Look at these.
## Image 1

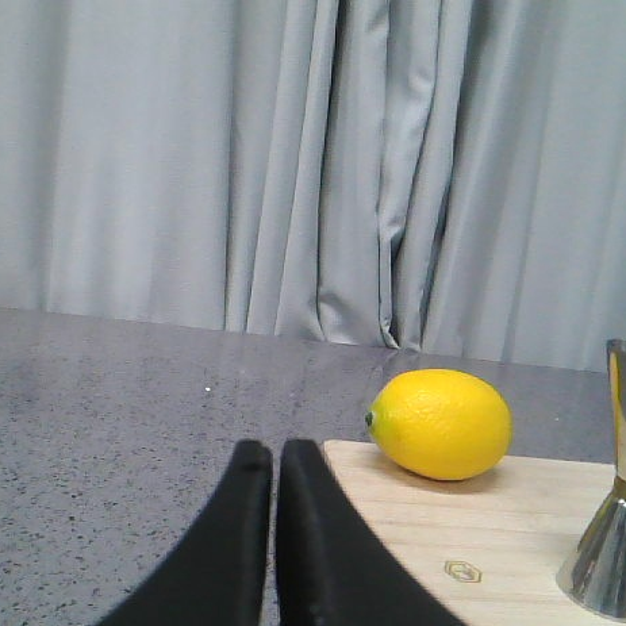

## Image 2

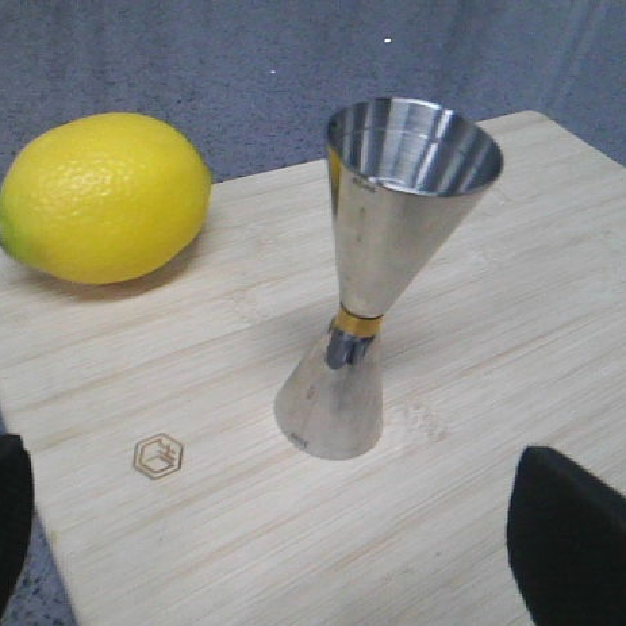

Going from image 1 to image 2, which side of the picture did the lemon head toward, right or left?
Left
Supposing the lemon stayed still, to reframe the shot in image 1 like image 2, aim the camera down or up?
Down
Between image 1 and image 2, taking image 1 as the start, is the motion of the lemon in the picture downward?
No
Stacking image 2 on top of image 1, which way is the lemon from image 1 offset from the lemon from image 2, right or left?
Right
